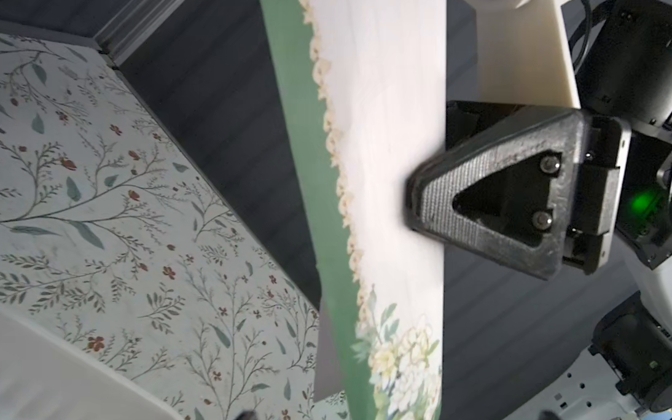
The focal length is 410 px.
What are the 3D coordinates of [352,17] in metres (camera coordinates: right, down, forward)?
(0.005, -0.044, 0.100)

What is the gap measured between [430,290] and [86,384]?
0.257 metres

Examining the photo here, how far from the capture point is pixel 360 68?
4.12 inches

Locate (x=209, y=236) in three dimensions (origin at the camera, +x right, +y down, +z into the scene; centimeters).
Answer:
(-17.0, 3.4, 61.5)

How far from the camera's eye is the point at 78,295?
405mm

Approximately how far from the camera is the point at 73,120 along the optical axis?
539 mm

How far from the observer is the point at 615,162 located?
151mm

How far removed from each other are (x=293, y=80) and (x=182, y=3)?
29.04 inches

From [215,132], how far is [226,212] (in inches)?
6.10

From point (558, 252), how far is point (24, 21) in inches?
28.24

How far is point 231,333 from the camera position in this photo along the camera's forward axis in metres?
0.532

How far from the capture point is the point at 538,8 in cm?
15.3

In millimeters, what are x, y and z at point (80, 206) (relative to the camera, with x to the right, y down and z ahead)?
(-257, -5, 470)

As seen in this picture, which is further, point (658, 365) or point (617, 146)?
point (658, 365)

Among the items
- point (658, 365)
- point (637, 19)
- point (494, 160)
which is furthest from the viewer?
point (658, 365)

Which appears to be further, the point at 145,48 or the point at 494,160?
the point at 145,48

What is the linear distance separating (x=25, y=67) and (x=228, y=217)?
29.7 centimetres

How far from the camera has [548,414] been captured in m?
0.093

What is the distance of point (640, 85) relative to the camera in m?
0.194

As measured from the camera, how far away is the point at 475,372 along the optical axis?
81.6 centimetres

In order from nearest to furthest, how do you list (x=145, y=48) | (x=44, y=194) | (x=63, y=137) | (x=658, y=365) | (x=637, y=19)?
(x=637, y=19), (x=658, y=365), (x=44, y=194), (x=63, y=137), (x=145, y=48)

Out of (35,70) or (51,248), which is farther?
(35,70)

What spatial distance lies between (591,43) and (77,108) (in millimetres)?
574
